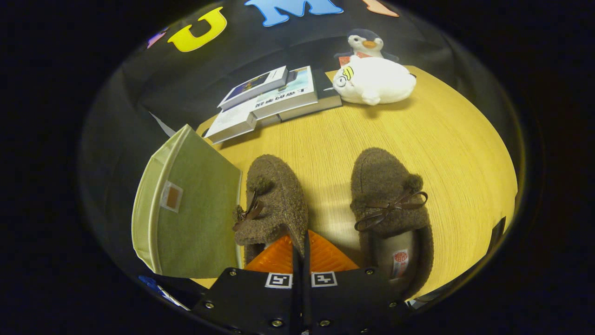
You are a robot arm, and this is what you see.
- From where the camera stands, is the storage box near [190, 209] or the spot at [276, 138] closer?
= storage box near [190, 209]
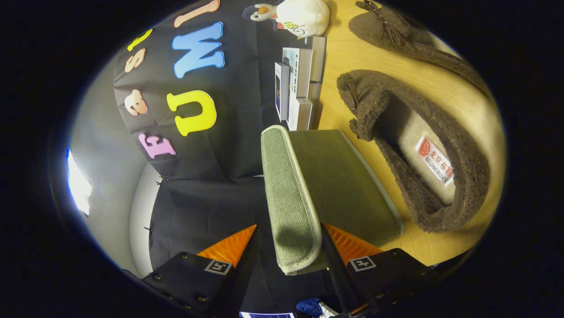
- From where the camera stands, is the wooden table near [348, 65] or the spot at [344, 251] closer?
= spot at [344, 251]
